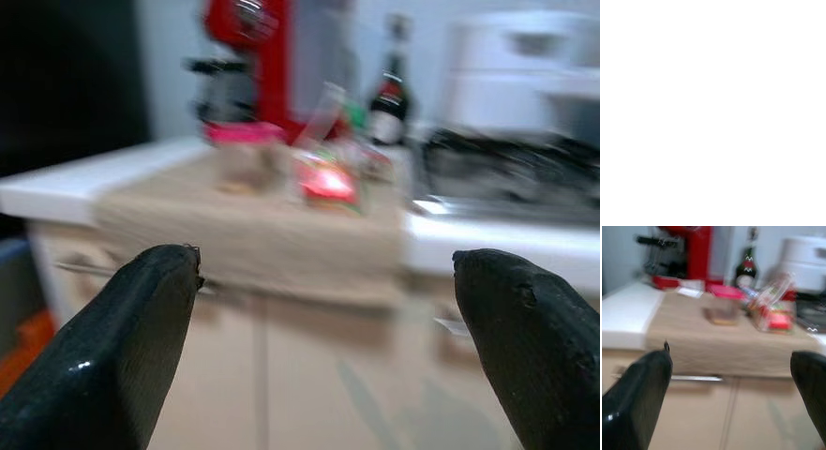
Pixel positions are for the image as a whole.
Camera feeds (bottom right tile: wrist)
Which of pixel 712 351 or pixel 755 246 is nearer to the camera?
pixel 712 351

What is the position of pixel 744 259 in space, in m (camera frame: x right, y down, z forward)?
(0.120, -0.315, 0.755)

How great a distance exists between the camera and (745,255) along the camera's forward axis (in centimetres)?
75.4

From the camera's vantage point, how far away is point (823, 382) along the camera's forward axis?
0.240 feet

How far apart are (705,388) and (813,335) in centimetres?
26.0

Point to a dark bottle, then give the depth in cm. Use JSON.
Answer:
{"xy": [747, 268], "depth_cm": 74.1}

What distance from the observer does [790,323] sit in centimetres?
37.5

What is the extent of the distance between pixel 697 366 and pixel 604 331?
172 millimetres

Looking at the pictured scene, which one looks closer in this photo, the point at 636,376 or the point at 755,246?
the point at 636,376

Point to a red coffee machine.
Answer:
(688,254)

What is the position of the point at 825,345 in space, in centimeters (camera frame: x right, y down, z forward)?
(22.5, 1.5, 37.6)

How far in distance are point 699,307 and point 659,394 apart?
41.6 cm

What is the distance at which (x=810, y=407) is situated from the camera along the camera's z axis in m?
0.083

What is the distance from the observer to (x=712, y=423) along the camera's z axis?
46.0 cm

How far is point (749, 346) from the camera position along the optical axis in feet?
1.133

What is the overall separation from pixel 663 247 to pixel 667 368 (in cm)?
60.5

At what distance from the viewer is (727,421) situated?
462 mm

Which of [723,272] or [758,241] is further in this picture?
[758,241]

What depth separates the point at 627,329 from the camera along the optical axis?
0.328 metres
